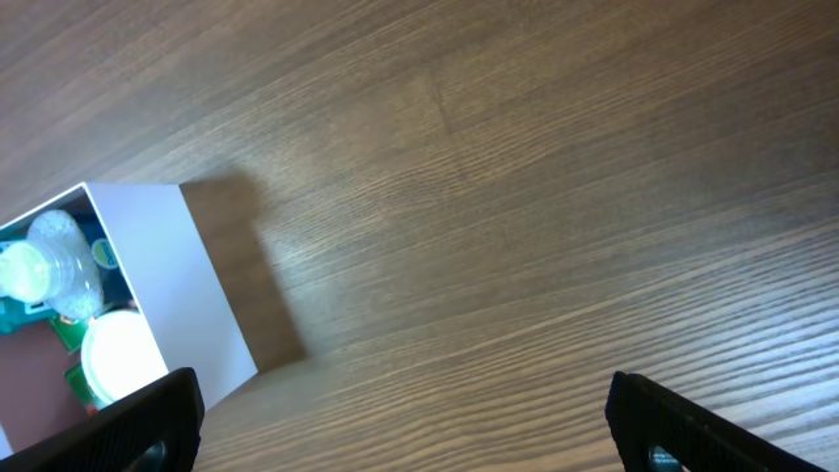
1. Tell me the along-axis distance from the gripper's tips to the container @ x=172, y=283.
Around 21.9 centimeters forward.
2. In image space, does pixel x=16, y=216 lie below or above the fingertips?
In the image, pixel x=16, y=216 is above the fingertips.
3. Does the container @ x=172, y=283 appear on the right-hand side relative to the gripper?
No.
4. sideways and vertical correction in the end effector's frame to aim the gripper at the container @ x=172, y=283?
It's 19.7 centimeters left and 10.5 centimeters down.
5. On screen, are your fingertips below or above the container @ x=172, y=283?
In the 2D image, the fingertips are below the container @ x=172, y=283.
